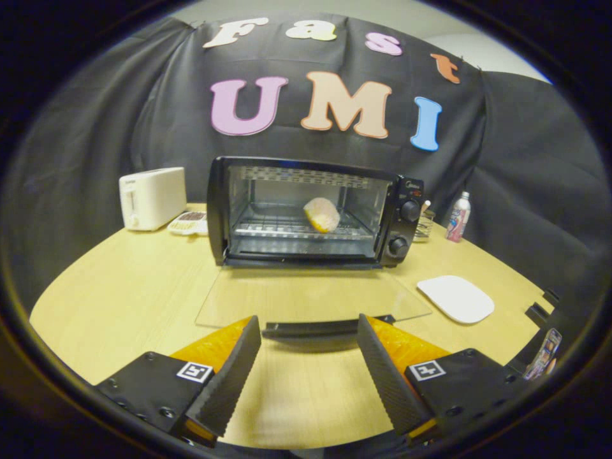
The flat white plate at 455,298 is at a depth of 28.4 cm.
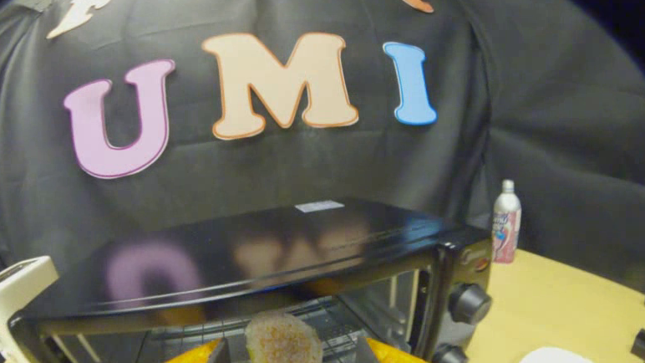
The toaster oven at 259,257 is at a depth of 15.4 cm.
